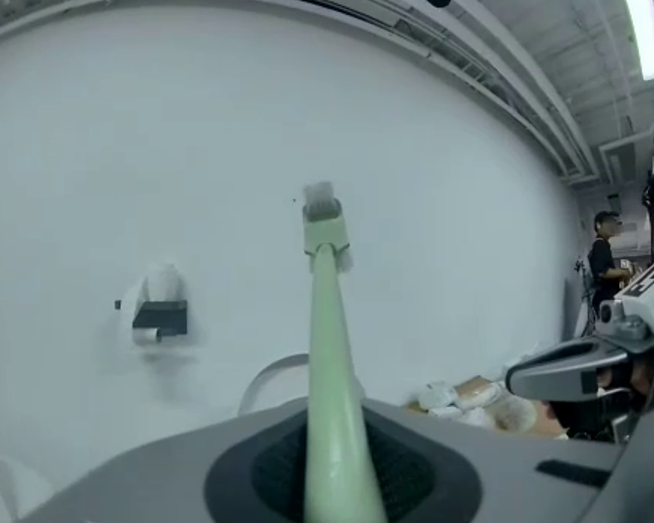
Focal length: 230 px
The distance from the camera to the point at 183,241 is 23 inches.
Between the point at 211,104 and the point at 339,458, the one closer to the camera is the point at 339,458.
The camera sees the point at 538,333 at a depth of 50 inches.
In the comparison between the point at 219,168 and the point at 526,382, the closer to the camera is the point at 526,382.
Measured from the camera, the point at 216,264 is 24 inches away.
